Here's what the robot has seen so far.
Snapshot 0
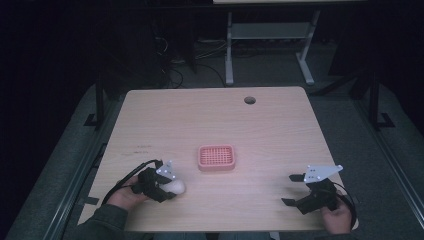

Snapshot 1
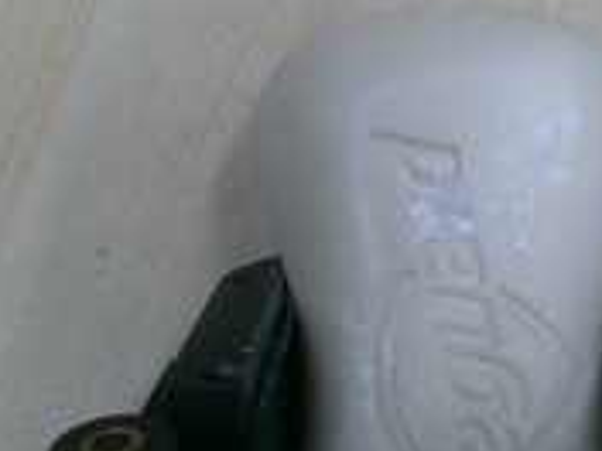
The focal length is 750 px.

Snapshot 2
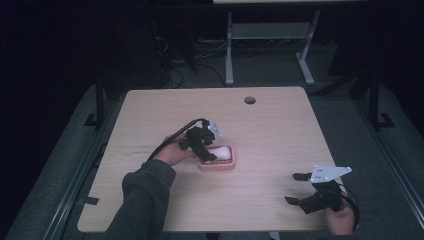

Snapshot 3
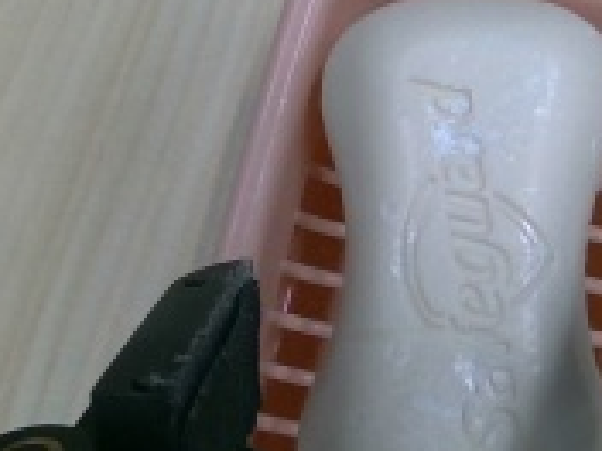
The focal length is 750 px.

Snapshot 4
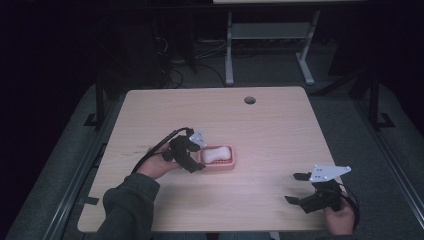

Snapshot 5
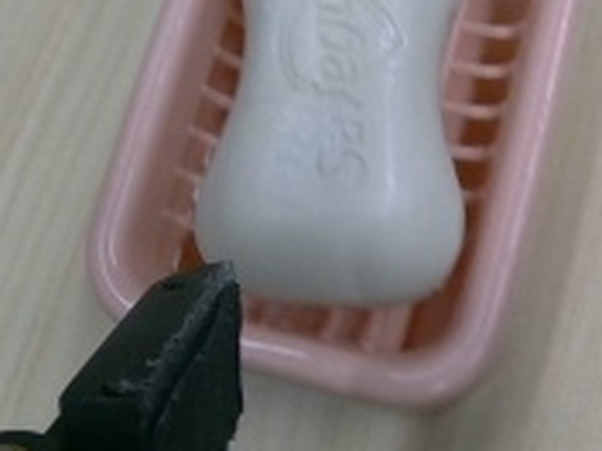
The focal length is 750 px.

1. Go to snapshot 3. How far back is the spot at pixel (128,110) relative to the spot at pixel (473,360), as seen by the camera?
~7 centimetres.
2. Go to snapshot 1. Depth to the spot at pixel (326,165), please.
~8 centimetres.
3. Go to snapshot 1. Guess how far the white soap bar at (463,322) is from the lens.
~7 centimetres.
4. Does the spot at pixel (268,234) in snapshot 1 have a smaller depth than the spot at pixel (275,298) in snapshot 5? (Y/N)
Y.
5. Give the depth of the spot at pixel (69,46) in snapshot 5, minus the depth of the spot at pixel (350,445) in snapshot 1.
14 centimetres.
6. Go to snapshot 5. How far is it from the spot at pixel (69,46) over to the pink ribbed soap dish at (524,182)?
~13 centimetres.
